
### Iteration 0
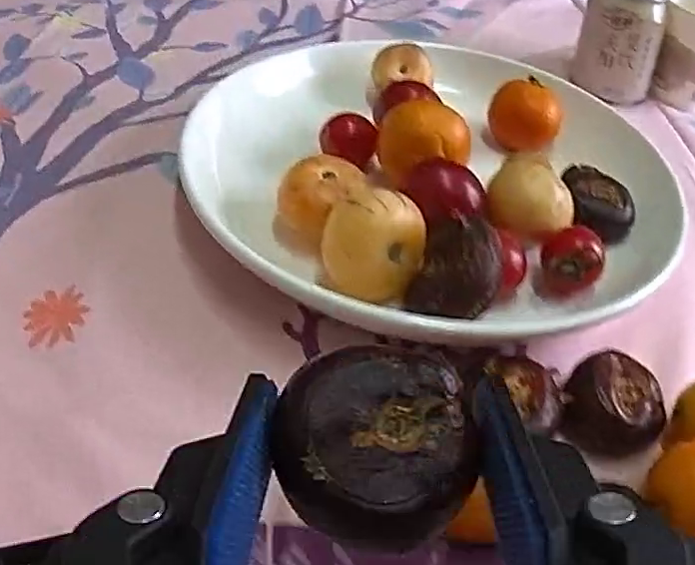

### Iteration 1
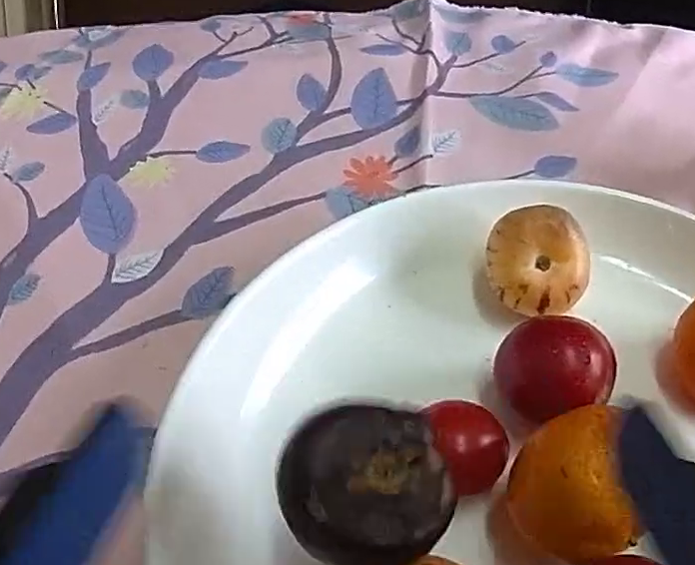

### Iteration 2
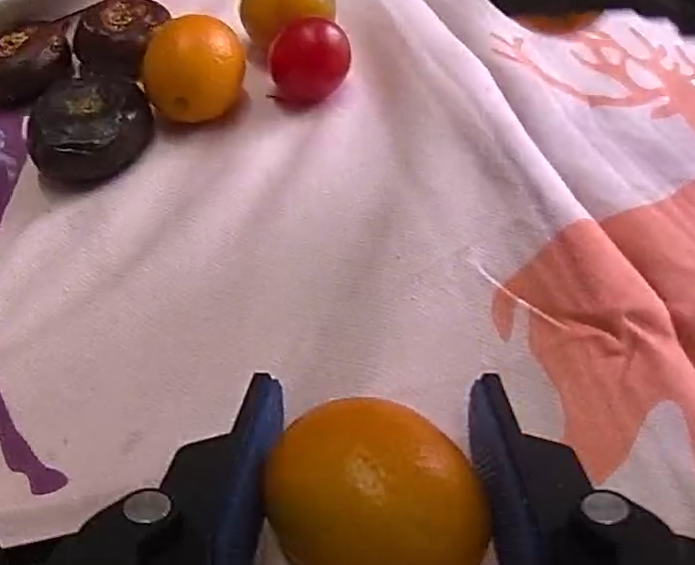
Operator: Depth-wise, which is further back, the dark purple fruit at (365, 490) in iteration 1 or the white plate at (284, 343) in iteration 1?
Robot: the white plate
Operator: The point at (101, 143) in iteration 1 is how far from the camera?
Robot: about 0.304 metres
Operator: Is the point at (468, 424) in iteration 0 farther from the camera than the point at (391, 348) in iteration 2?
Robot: nope
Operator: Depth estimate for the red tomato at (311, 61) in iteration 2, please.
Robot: about 0.193 metres
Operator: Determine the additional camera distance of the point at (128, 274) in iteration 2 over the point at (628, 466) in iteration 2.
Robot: about 0.042 metres
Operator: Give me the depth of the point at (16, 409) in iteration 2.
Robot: about 0.138 metres
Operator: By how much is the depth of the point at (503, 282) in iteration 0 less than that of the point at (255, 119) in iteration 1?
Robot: 0.078 metres
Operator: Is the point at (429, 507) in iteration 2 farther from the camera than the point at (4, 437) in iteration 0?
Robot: nope
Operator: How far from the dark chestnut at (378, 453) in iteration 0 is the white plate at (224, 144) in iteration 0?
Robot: about 0.231 metres
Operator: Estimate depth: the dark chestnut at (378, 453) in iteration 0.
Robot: about 0.105 metres
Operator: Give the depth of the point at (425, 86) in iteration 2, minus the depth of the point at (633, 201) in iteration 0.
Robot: -0.078 metres
